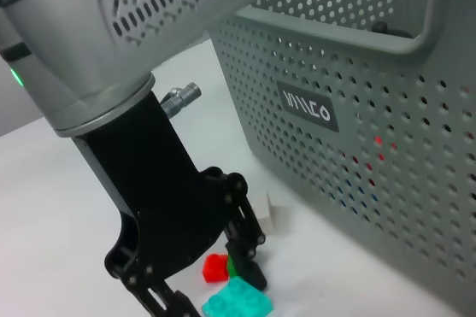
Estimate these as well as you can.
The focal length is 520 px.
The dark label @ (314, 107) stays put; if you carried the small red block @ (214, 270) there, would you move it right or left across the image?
right
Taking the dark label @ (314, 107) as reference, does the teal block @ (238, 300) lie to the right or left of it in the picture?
left
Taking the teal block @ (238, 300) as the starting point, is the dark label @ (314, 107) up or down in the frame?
up
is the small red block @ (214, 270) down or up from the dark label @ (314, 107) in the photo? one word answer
down
